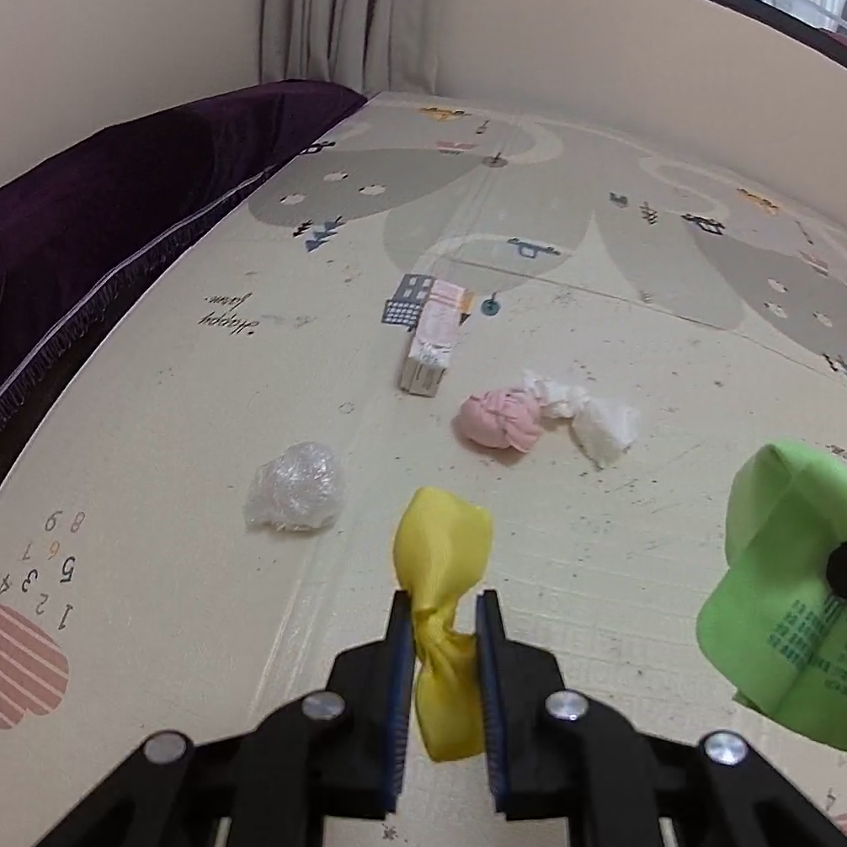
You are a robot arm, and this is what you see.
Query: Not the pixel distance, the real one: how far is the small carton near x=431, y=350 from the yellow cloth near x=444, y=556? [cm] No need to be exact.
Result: 38 cm
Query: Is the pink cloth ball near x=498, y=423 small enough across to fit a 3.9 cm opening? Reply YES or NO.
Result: NO
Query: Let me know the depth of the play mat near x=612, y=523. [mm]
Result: 448 mm
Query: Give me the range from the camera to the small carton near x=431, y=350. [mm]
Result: 470 mm
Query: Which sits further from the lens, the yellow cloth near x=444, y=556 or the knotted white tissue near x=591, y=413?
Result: the knotted white tissue
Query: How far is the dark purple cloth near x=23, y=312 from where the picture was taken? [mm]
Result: 432 mm
